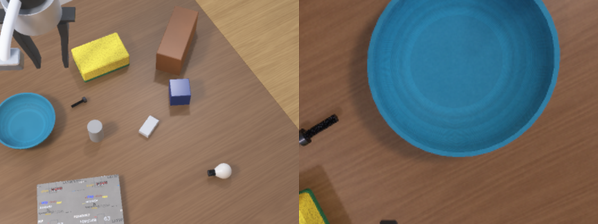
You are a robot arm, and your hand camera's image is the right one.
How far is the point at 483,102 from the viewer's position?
9.73 inches

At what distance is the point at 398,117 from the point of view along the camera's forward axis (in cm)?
22.7

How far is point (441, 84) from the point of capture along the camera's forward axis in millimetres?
242

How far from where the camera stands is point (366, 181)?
0.837ft

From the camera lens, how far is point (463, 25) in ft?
0.772

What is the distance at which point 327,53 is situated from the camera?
232 millimetres
